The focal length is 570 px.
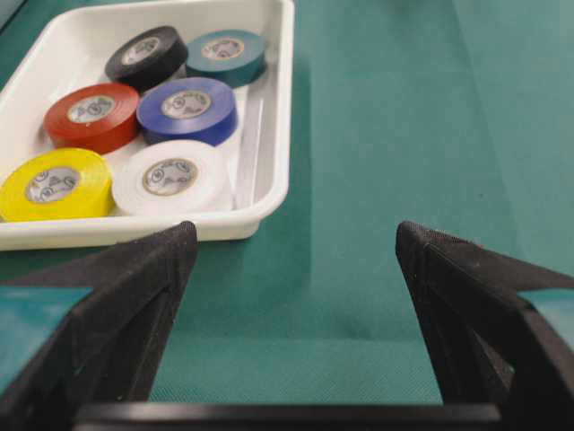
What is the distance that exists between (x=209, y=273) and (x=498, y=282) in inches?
9.81

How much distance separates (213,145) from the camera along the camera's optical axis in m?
0.426

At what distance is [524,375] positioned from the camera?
3.58 inches

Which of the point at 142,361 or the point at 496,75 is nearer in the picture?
the point at 142,361

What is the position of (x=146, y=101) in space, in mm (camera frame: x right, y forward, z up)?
(-103, 445, 86)

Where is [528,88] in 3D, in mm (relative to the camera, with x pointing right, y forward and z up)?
(194, 443, 96)

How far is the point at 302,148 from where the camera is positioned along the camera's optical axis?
0.417m

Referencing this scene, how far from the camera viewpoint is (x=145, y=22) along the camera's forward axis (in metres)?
0.530

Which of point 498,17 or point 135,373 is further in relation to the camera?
point 498,17

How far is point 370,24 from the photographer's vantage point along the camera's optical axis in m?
0.540

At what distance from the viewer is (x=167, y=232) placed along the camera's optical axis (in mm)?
149

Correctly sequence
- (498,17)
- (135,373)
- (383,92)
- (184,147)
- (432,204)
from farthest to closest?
(498,17), (383,92), (184,147), (432,204), (135,373)

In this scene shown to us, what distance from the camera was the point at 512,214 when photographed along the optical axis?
1.150 ft

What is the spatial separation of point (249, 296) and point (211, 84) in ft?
0.655

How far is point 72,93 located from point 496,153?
13.03 inches

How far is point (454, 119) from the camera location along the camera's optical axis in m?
0.423

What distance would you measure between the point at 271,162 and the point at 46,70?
0.247 meters

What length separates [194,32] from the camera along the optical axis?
532mm

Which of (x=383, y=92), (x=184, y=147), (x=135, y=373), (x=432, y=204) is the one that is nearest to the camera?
(x=135, y=373)

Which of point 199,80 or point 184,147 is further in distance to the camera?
point 199,80

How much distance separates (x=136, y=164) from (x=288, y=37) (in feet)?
0.517

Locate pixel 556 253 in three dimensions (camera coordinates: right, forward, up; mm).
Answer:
(158, 325, -24)

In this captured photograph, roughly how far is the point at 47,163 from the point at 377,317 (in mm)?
251
